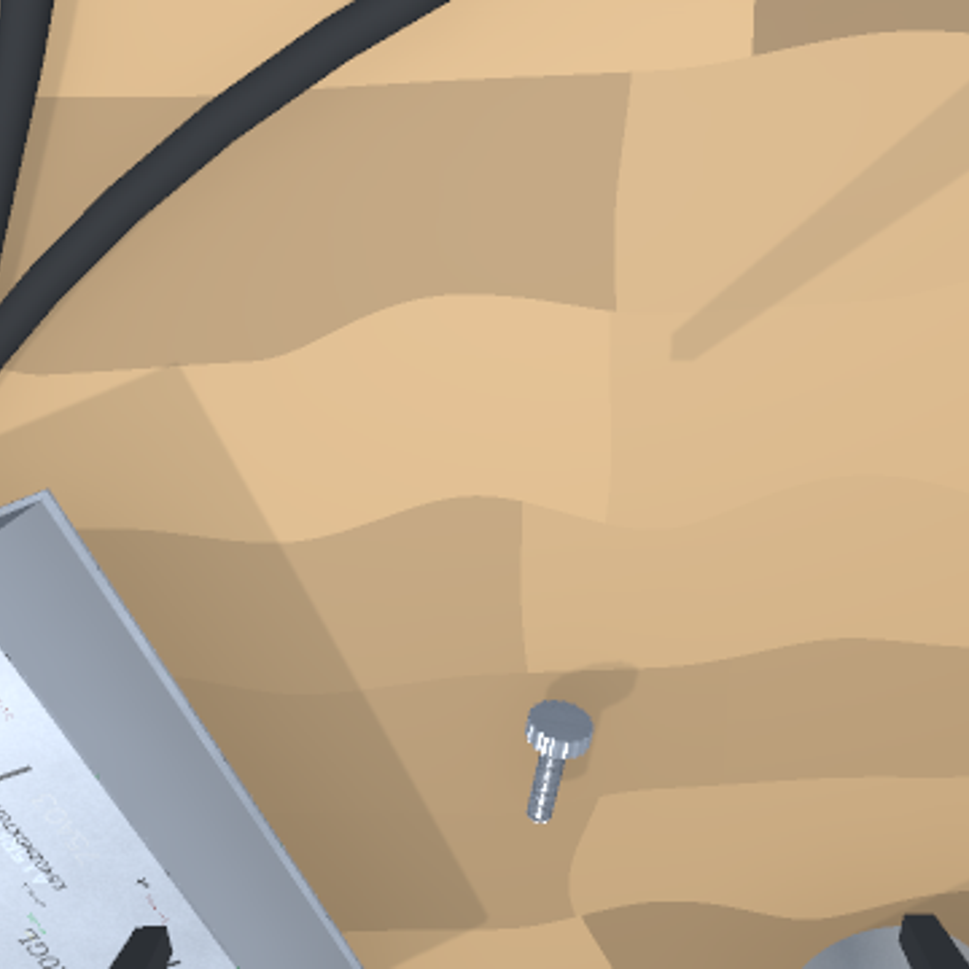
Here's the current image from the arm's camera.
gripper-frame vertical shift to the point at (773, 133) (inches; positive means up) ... 3.7
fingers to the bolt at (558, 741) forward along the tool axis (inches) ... 2.5
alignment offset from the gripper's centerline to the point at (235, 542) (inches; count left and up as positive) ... (2.4, 0.7)
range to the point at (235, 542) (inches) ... 6.7
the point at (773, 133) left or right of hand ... right
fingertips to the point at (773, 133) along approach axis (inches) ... 3.1
